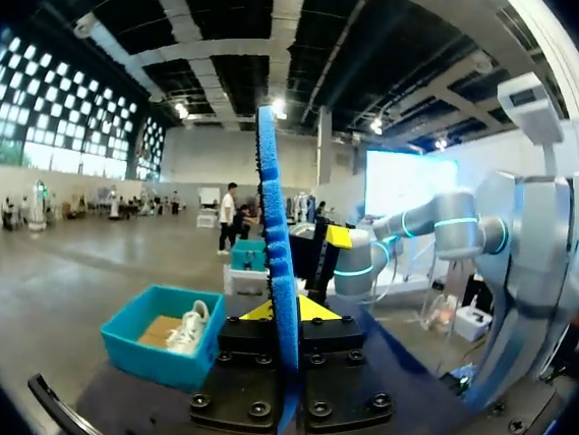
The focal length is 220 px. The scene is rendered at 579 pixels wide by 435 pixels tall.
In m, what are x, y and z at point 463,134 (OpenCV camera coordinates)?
(6.430, -3.034, 5.585)

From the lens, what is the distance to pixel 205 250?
4.915 meters

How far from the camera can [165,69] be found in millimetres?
5164

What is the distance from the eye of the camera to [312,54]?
4589 millimetres

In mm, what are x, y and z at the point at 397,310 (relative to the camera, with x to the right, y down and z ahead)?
(1343, 1168, 2278)

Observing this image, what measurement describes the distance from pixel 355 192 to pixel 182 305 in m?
6.534

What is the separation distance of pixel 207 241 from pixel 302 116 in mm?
5675

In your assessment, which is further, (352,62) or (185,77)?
(185,77)

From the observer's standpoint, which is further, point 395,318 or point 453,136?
point 453,136

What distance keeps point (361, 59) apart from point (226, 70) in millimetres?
4185

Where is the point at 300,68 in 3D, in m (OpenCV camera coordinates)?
(0.308, -4.388, 5.267)

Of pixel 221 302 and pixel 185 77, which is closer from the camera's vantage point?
pixel 221 302

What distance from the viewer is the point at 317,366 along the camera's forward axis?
6.6 centimetres

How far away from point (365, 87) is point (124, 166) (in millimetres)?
9478

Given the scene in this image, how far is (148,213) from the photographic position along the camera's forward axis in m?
7.609

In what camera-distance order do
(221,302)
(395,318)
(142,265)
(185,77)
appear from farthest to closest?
(185,77)
(142,265)
(395,318)
(221,302)

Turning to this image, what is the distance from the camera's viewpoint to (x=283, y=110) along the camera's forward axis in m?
7.545

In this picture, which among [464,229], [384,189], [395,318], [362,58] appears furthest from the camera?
[362,58]

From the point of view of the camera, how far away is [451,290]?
2.262 metres

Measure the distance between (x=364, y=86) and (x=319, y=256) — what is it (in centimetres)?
696.8

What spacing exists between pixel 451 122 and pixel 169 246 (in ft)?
31.625

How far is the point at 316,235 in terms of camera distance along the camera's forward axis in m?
0.323

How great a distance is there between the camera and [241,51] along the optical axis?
4.422 meters
